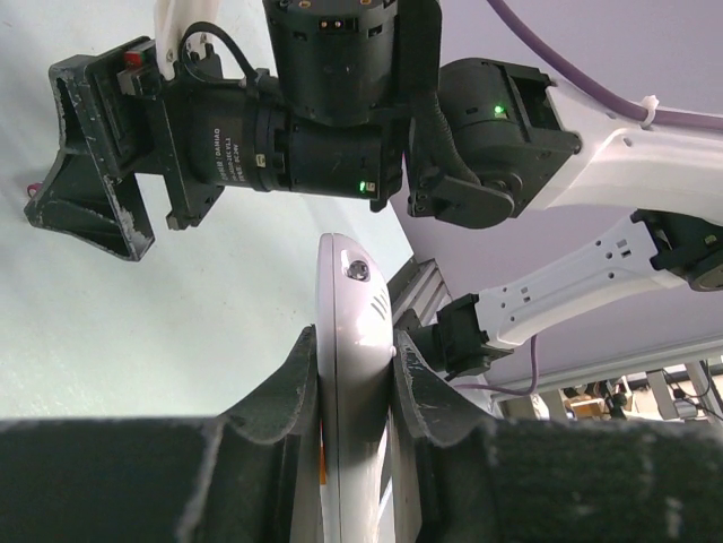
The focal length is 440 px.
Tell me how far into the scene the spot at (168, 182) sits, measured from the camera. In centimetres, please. 23.3 cm
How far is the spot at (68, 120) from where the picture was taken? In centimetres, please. 19.8 cm
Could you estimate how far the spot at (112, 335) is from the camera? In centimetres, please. 28.3 cm
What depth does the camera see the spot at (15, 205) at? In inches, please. 10.2 in
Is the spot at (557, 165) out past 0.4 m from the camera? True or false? false
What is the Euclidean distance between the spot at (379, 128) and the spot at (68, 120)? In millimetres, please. 142 mm
